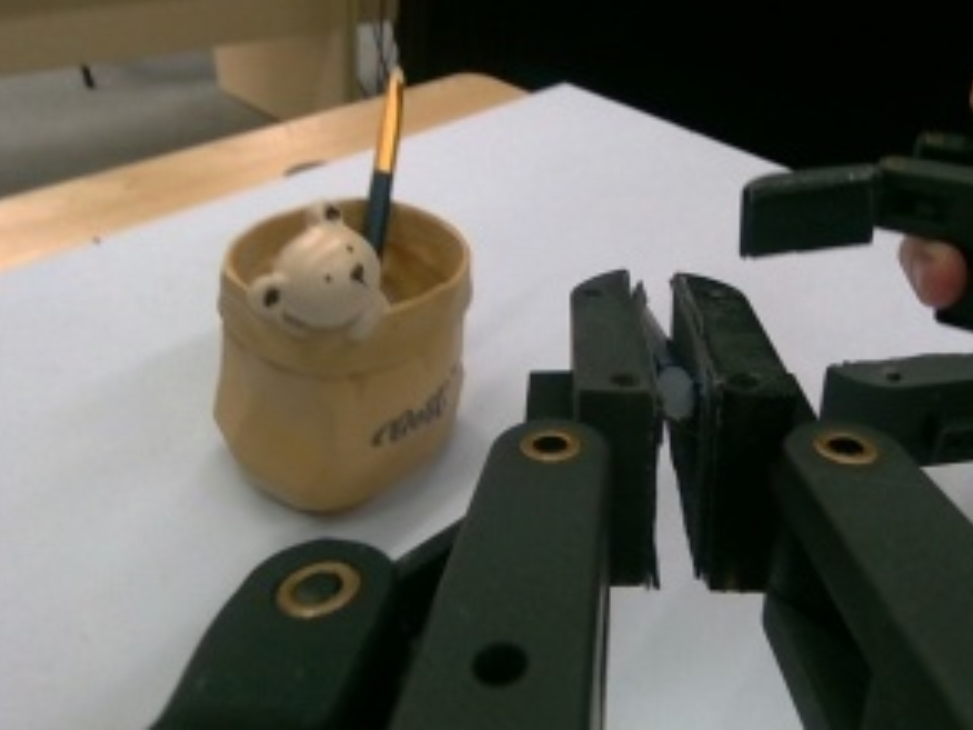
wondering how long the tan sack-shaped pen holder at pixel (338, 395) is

around 10.3 centimetres

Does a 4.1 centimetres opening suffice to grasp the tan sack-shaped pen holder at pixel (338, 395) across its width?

no

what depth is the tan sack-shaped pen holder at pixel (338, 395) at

around 21.2 centimetres

